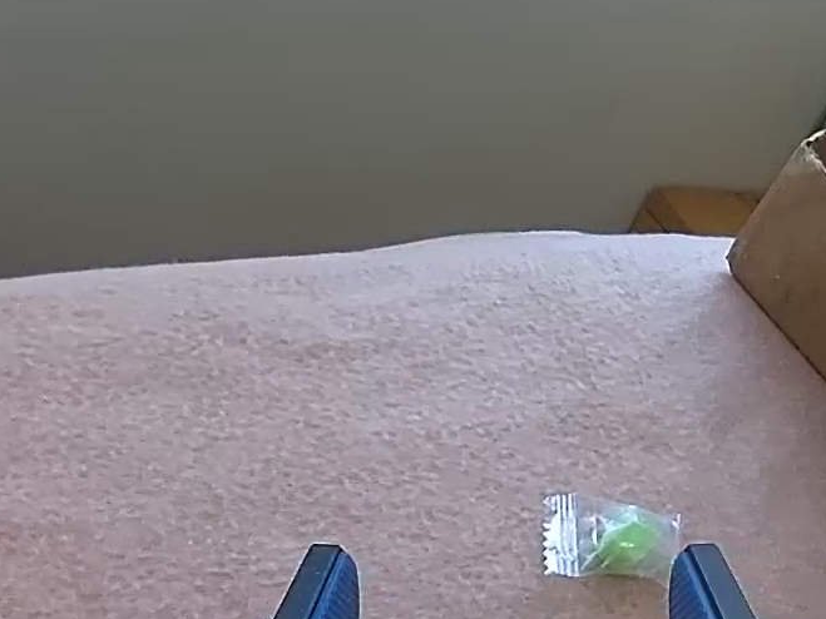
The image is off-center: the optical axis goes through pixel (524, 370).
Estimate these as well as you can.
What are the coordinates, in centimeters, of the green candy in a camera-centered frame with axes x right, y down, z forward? (2.4, 4.3, 18.2)
